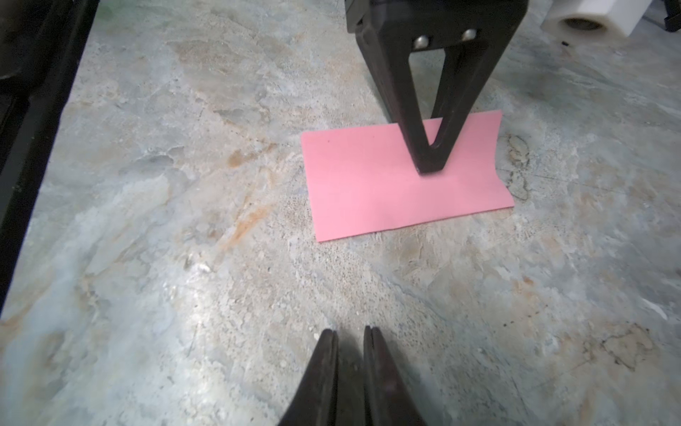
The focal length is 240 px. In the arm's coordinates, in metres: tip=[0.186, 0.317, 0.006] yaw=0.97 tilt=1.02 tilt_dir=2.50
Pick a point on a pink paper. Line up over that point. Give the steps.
Pink paper: at (370, 192)
Where the gripper would land: (346, 348)
Offset right in the image ≈ 0.012 m
Offset up in the image ≈ 0.073 m
Image right, in the arm's axes = (cos(yaw), sin(yaw)) = (cos(0.97), sin(0.97)) = (0.565, 0.825)
Image up, in the arm's axes = (-sin(yaw), cos(yaw)) = (-0.825, 0.565)
Move = offset right * image right + offset up * image up = 0.012 * (0.565, 0.825) + 0.073 * (-0.825, 0.565) = (-0.053, 0.051) m
Goal = tip + move = (0.186, 0.317) + (-0.053, 0.051) = (0.133, 0.368) m
Distance to move = sqrt((-0.053)^2 + 0.051^2) = 0.074 m
Lined up before the move (within 0.02 m)? 0.074 >= 0.02, so no
